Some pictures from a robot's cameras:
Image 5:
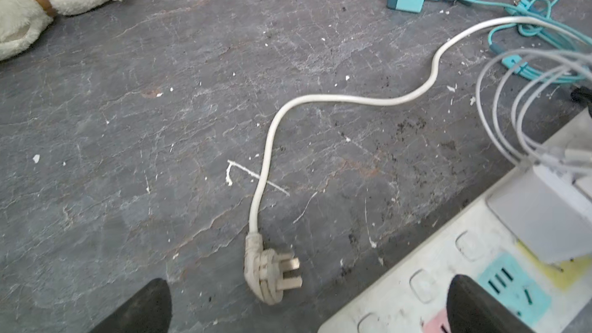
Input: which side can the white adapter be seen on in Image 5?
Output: right
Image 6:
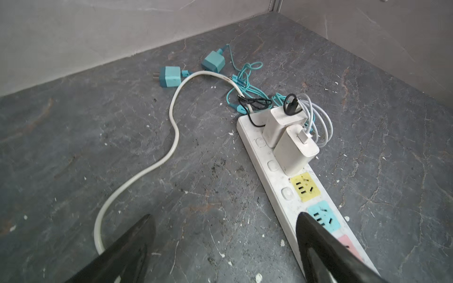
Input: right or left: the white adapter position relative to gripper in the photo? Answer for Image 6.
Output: right
